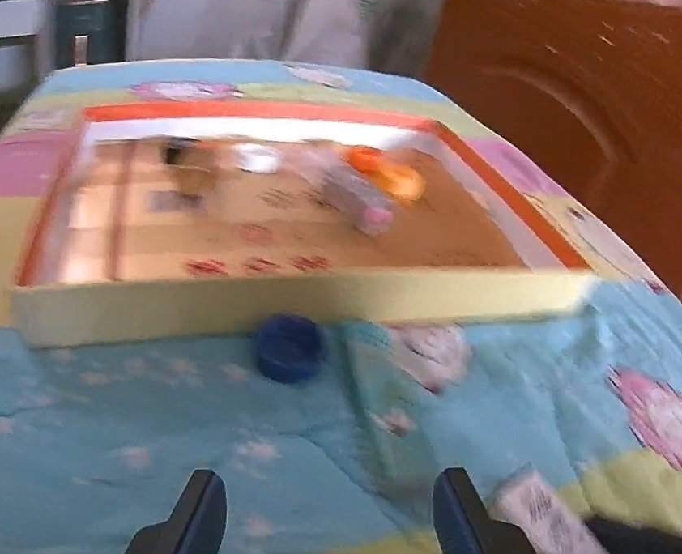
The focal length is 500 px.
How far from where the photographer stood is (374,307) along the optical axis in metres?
0.23

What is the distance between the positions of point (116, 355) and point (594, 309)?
27.4cm

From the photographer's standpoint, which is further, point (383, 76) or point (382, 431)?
point (383, 76)

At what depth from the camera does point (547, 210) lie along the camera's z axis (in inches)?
16.28

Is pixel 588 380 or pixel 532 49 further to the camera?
pixel 532 49

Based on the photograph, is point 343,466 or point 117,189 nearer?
point 343,466

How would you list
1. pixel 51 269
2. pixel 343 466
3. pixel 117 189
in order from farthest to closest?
1. pixel 117 189
2. pixel 51 269
3. pixel 343 466

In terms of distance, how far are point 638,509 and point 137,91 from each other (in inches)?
21.81

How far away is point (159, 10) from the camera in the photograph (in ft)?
5.65

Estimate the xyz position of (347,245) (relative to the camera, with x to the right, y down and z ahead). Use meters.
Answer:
(0.003, -0.018, 0.285)

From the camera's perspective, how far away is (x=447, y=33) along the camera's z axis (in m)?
1.06

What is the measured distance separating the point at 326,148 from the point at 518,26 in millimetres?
697

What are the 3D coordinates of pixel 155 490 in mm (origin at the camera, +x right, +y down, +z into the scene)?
(-63, 70, 148)

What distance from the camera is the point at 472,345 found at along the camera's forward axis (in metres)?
0.24

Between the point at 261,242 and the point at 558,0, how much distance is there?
2.631 ft

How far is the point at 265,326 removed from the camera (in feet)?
0.68

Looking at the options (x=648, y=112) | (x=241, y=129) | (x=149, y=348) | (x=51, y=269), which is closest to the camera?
(x=149, y=348)

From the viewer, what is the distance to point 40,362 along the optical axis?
0.586 feet

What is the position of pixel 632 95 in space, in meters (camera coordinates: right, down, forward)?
(0.438, -0.292, 0.631)

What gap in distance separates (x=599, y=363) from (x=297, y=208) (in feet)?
0.66

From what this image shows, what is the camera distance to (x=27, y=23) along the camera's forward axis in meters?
1.24

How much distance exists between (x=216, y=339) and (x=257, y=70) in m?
0.49

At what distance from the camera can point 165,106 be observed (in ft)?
1.16
